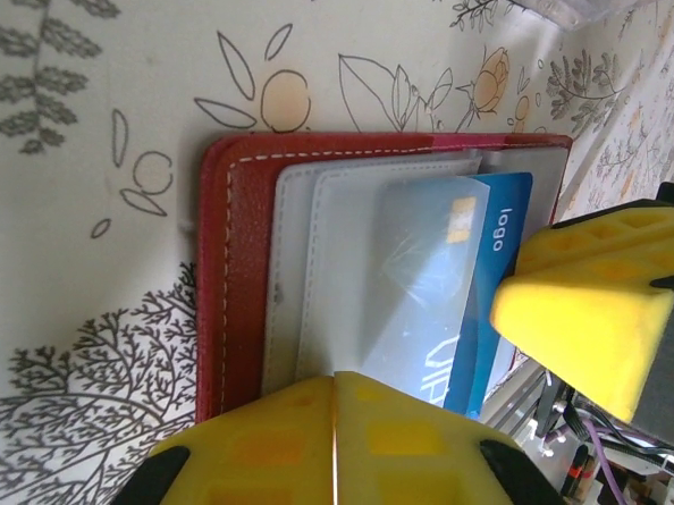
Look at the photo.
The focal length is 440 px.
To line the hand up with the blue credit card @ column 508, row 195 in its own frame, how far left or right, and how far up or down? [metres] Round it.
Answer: 0.05 metres right; 0.03 metres up.
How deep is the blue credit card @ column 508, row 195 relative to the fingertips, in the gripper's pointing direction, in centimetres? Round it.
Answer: 4 centimetres.
